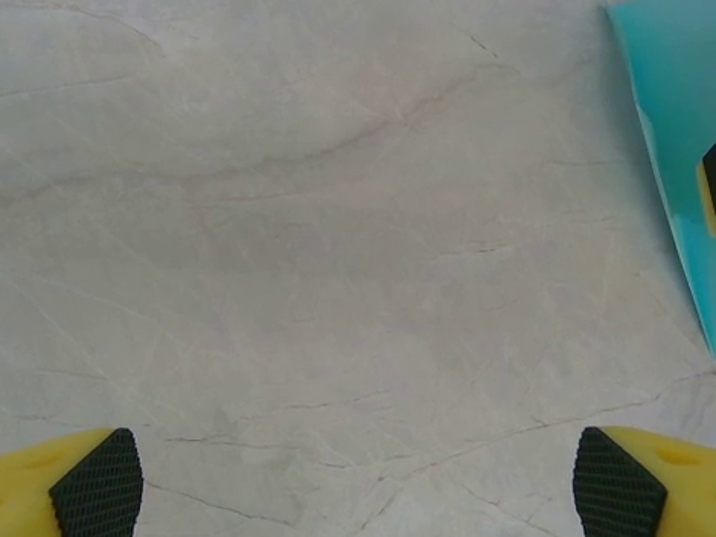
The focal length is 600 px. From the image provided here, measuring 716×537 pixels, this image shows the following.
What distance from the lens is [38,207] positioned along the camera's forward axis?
0.23 m

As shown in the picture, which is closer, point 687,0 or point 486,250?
point 486,250

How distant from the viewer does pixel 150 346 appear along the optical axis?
23.0 centimetres

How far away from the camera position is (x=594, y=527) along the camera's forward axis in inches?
3.51

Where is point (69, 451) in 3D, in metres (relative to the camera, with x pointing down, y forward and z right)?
(0.025, 0.081, -0.039)

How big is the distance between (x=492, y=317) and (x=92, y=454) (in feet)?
0.70

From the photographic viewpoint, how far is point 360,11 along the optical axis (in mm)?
297

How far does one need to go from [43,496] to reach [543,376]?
0.23 metres

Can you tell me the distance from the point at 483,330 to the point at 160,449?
14.1cm

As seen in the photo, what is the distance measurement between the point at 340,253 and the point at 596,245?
0.13m

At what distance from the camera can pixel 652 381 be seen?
280 millimetres

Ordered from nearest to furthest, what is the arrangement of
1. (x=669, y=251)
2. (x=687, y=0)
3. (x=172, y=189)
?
(x=172, y=189) → (x=669, y=251) → (x=687, y=0)

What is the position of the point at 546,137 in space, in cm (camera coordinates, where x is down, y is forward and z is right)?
(-6.7, 30.4, 9.6)

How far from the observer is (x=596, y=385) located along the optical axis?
0.27m

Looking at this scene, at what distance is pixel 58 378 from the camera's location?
0.22 meters

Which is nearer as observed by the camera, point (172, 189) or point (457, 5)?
point (172, 189)

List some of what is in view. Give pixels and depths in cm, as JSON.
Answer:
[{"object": "plane", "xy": [687, 95], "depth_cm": 31.1}]

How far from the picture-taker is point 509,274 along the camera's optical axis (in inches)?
10.90
